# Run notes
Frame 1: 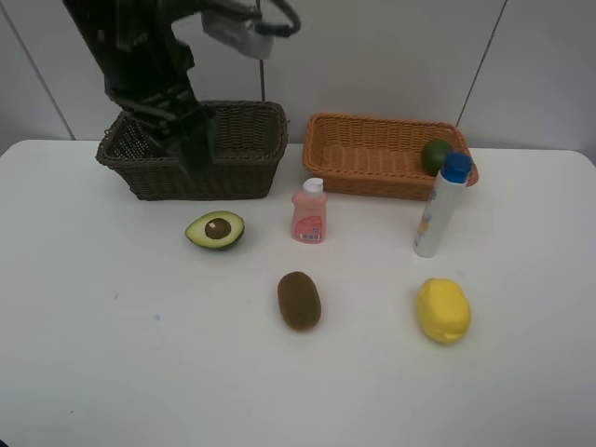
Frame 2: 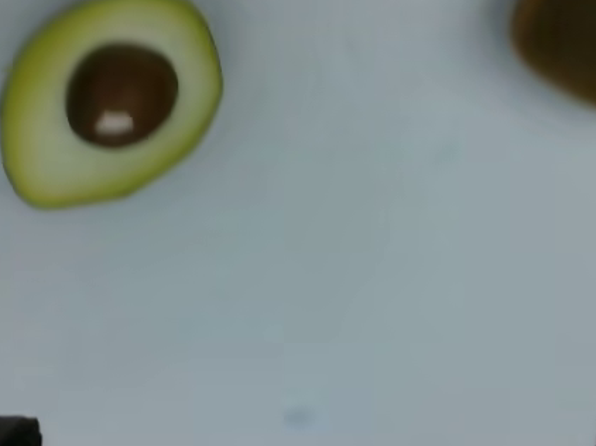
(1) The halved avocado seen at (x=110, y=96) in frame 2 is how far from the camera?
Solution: Close to 27.5cm.
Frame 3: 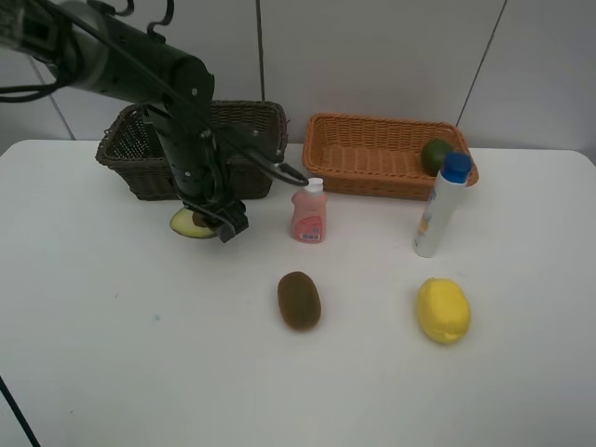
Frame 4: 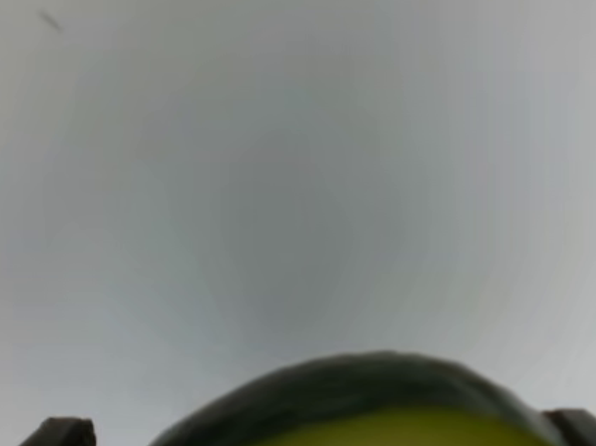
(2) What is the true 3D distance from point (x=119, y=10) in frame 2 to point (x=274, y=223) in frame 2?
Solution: roughly 10.1cm
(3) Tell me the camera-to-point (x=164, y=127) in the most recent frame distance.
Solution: Somewhere near 16.4cm.
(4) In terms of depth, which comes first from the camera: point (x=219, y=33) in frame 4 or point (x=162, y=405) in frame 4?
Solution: Closer: point (x=219, y=33) in frame 4
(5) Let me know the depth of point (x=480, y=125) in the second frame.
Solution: 33.0cm from the camera.
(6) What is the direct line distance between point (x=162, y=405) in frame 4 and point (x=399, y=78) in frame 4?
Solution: They're about 8.6cm apart.
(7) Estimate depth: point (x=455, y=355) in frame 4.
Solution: About 17.5cm.
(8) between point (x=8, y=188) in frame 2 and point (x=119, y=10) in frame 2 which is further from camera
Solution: Looks like point (x=8, y=188) in frame 2.
